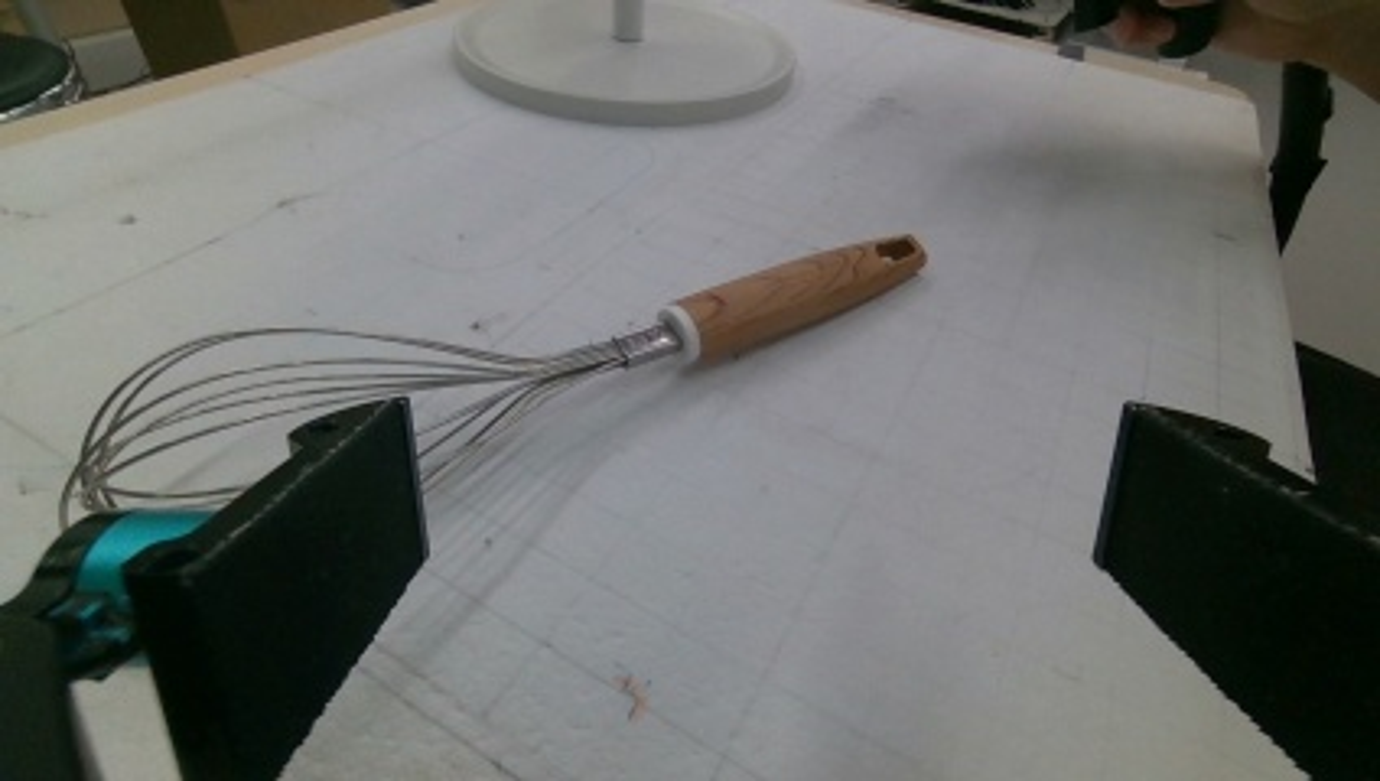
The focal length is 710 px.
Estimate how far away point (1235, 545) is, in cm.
7.3
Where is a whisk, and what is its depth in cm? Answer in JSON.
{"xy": [180, 405], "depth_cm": 20.2}
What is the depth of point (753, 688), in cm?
15.7
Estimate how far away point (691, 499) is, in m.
0.20
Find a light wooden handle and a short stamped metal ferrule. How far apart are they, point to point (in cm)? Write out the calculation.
Light wooden handle: pixel (743, 314), depth ≈ 23.2 cm
Short stamped metal ferrule: pixel (646, 346), depth ≈ 22.3 cm
Gap across the image ≈ 3.3 cm
Depth gap = 23.2 − 22.3 = 0.9 cm
Distance = √(gap across the image² + depth gap²) = √(3.3² + 0.9²) = 3.4 cm
